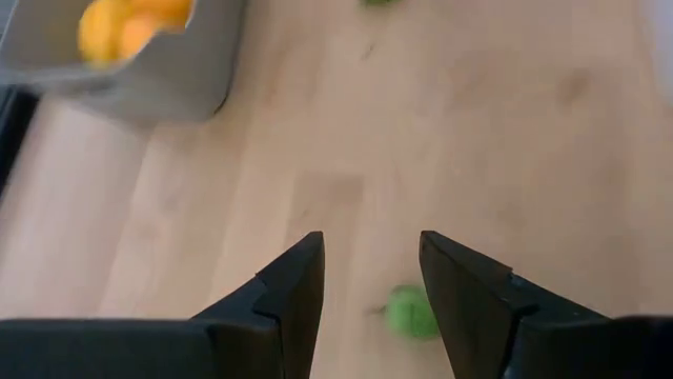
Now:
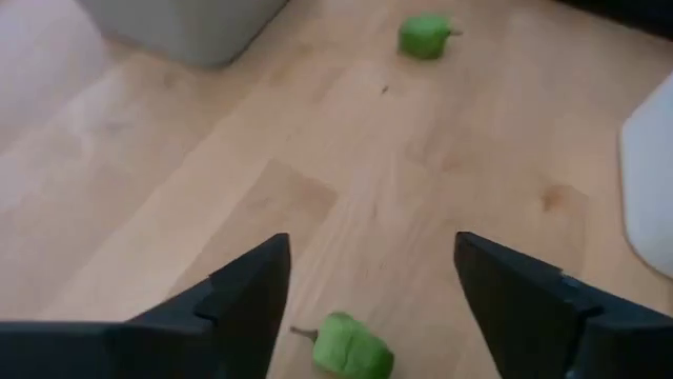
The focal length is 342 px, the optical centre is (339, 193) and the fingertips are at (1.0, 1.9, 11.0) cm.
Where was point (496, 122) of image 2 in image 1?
[489, 34]
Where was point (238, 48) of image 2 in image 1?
[225, 87]
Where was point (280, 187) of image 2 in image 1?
[314, 195]
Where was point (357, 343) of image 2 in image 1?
[416, 309]
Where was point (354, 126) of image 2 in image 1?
[353, 106]
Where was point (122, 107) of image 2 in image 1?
[168, 181]
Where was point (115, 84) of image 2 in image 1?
[154, 164]
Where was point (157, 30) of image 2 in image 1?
[159, 107]
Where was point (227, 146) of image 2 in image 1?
[259, 177]
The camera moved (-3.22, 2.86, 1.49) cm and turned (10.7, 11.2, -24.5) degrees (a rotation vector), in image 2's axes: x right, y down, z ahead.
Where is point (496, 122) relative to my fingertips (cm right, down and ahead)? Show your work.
Same point in image 1: (489, 34)
Lens distortion: small
With the camera's turn undone = (489, 34) rotated by (-10.7, -11.2, 24.5) degrees = (444, 166)
Parallax in x = 444 - 496 = -52 px
Pixels from centre = 444 - 339 = 105 px
Depth = (focal length · move right - pixels from centre · move ahead) / parallax = (342 · (-3.22) - 105 · 1.49) / (-52) = (-1101.24 - 156.45) / (-52) = -1257.69 / (-52) = 24.2 cm
Right of the camera = (x - centre x) · depth / focal length = (496 - 339) · 24.2 / 342 = 11.1 cm
Down from the camera = (y - centre y) · depth / focal length = (122 - 193) · 24.2 / 342 = -5.0 cm
From the fingertips = (right, down, depth) - fingertips = (11.1, -5.0, 24.2) - (1.0, 1.9, 11.0) = (10.1, -6.9, 13.2) cm
Between the fingers? no
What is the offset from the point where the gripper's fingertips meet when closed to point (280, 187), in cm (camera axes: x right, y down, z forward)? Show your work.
Same point in image 1: (314, 195)
Lens distortion: small
With the camera's turn undone = (314, 195) rotated by (-10.7, -11.2, 24.5) degrees = (233, 233)
Parallax in x = 233 - 280 = -47 px
Pixels from centre = 233 - 339 = -106 px
Depth = (focal length · move right - pixels from centre · move ahead) / parallax = (342 · (-3.22) - (-106) · 1.49) / (-47) = (-1101.24 - (-157.94)) / (-47) = -943.3 / (-47) = 20.1 cm
Right of the camera = (x - centre x) · depth / focal length = (280 - 339) · 20.1 / 342 = -3.5 cm
Down from the camera = (y - centre y) · depth / focal length = (187 - 193) · 20.1 / 342 = -0.4 cm
From the fingertips = (right, down, depth) - fingertips = (-3.5, -0.4, 20.1) - (1.0, 1.9, 11.0) = (-4.5, -2.3, 9.1) cm
Between the fingers? no
